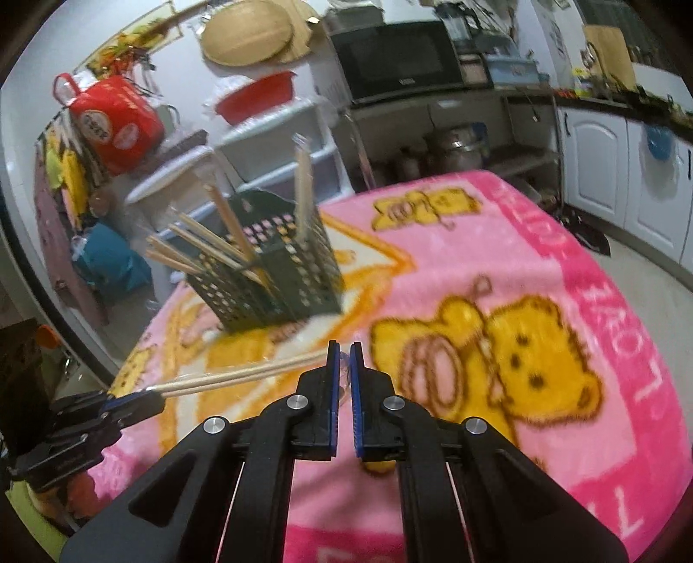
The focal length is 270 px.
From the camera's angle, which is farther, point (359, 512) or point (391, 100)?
point (391, 100)

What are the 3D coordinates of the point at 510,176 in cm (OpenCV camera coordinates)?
(81.9, -53.0, 104.8)

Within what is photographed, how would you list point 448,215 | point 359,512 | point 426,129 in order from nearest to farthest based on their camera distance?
point 359,512 < point 448,215 < point 426,129

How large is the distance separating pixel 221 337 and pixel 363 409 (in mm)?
334

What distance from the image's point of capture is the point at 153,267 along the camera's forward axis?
3.391 feet

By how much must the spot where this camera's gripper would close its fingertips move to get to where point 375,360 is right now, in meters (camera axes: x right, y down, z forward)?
(0.029, 0.036, 0.115)

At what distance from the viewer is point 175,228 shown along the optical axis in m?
0.236

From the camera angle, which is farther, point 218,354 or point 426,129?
point 426,129

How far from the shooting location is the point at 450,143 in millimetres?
824

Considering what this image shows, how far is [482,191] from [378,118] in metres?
0.818

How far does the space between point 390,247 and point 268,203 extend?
19.1cm

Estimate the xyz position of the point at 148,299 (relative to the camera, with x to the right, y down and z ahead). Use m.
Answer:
(-0.951, 0.073, 1.041)

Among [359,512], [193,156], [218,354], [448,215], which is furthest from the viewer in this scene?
[193,156]

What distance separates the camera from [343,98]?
2.331ft

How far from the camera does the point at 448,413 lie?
0.579 feet

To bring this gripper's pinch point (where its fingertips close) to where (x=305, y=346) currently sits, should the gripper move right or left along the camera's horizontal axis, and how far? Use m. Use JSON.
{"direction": "left", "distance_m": 0.044}

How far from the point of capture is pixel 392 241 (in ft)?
1.345

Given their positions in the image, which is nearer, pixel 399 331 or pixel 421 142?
pixel 399 331

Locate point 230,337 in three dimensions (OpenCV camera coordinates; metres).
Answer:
(-0.161, 0.075, 0.348)

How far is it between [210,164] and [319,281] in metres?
0.684

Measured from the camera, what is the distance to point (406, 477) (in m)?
0.051

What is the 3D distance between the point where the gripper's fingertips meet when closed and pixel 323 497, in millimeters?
123

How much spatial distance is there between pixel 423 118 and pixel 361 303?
3.890 feet

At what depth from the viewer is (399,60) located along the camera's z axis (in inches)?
23.18

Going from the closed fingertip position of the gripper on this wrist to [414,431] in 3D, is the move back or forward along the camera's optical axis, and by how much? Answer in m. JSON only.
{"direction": "back", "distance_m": 0.064}

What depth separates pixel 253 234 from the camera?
33.6 centimetres

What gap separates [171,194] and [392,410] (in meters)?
0.883
